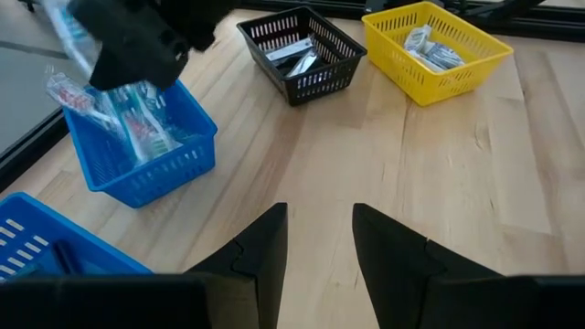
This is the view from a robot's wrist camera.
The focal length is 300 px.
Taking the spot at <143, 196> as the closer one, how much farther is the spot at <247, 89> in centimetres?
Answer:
by 12.3 cm
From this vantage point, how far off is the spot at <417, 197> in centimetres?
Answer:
Approximately 28.0 cm.
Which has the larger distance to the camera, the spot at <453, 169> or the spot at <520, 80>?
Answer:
Looks like the spot at <520, 80>.
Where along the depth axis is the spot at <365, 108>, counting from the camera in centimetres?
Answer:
The camera is 36.4 cm from the spot at <365, 108>.
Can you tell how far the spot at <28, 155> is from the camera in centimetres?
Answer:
The camera is 32.5 cm from the spot at <28, 155>.
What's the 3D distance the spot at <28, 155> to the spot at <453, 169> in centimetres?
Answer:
About 45.8 cm.
